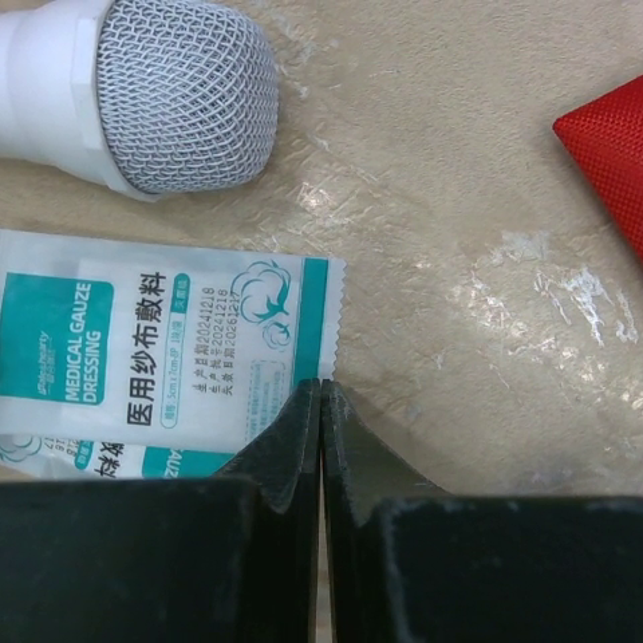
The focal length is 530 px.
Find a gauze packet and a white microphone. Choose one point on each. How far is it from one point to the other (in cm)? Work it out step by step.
Gauze packet: pixel (118, 342), depth ≈ 15.0 cm
White microphone: pixel (142, 97), depth ≈ 10.9 cm
Difference in the image plane ≈ 5.6 cm
Depth difference = 15.0 − 10.9 = 4.1 cm
Straight-line distance = √(difference in the image plane² + depth difference²) = √(5.6² + 4.1²) = 6.9 cm
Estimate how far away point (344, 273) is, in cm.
15.0
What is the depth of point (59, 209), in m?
0.160
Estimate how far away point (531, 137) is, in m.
0.143
